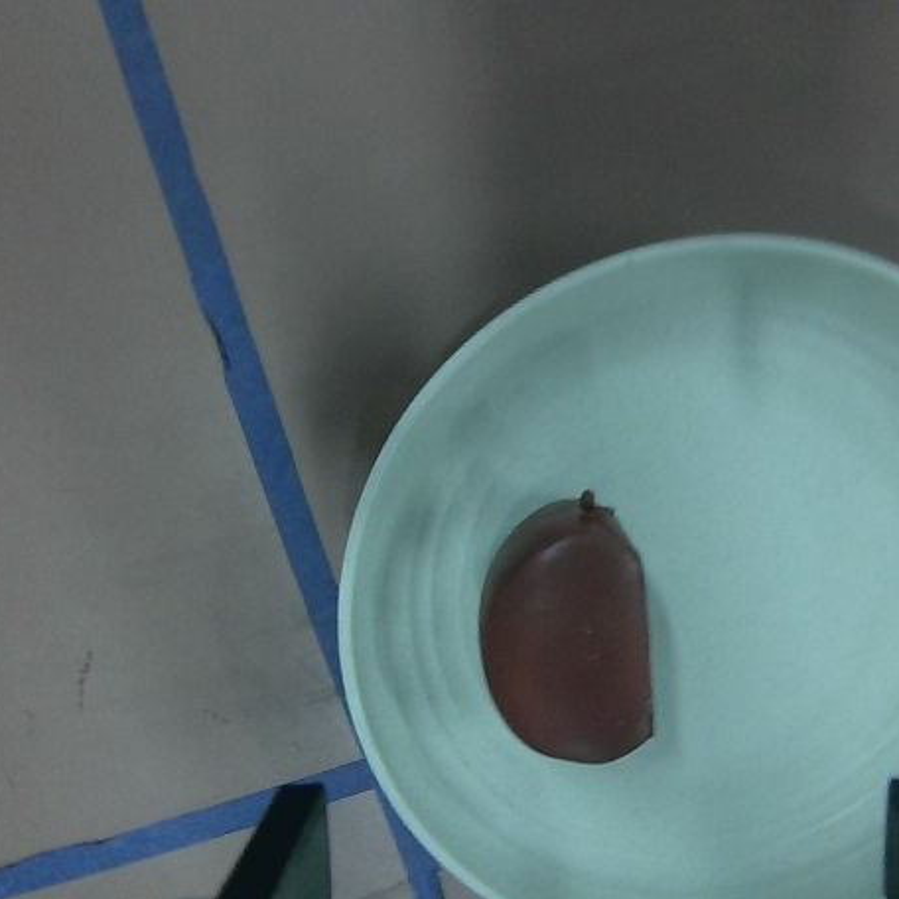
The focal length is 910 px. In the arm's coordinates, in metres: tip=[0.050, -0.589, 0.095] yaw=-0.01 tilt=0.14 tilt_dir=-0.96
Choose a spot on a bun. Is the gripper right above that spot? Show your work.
Bun: pixel (574, 635)
Where the gripper would land: (562, 669)
Offset right in the image ≈ 0.003 m
Offset up in the image ≈ 0.008 m
Image right, in the arm's axes = (cos(yaw), sin(yaw)) = (cos(-0.01), sin(-0.01)) = (1.000, -0.010)
Image up, in the arm's axes = (-sin(yaw), cos(yaw)) = (0.010, 1.000)
Move = offset right · image right + offset up · image up = 0.003 · (1.000, -0.010) + 0.008 · (0.010, 1.000) = (0.003, 0.008) m
Goal = tip + move = (0.050, -0.589) + (0.003, 0.008) = (0.053, -0.581) m
Distance to move = √(0.003² + 0.008²) = 0.009 m
Lined up (within 0.02 m)? 0.009 < 0.02, so yes
